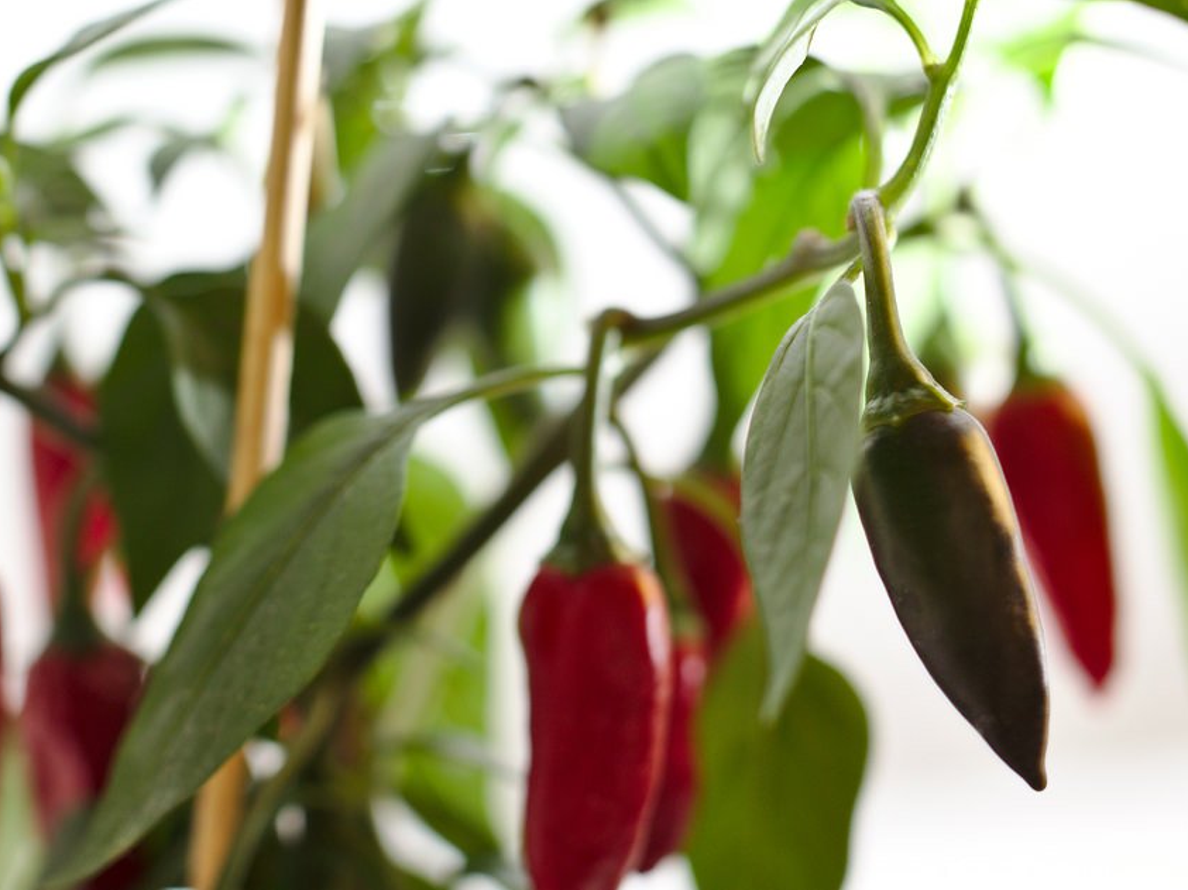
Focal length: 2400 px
Length of the straight line joining the narrow pointed leaf at (x=802, y=471) and the unripe green pepper at (x=947, y=531)? I need it in centimeters. Answer: Roughly 1.6 cm.
Is it the plant stem at (x=586, y=497) or the narrow pointed leaf at (x=802, y=471) that's farther from the camera? Answer: That would be the plant stem.
How wide is the plant stem at (x=586, y=497), for grasping purposes? I need it in centimeters. Answer: Best guess: 0.3 cm.
